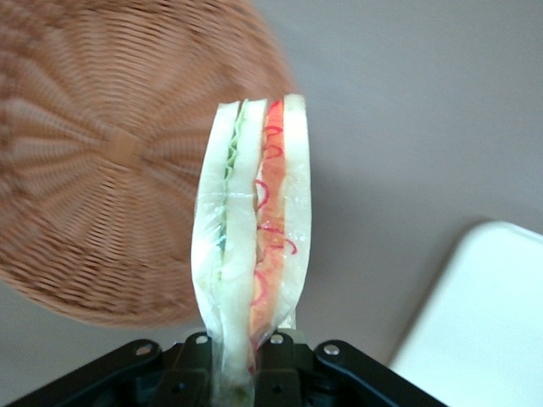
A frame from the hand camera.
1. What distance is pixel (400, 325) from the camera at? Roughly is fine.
13 inches.
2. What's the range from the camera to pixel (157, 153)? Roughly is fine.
11 inches.
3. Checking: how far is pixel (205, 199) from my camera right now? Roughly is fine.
5 inches.
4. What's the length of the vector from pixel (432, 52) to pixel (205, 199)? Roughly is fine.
9 inches.
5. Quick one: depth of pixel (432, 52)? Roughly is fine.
10 inches.
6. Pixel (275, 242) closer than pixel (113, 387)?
Nope.
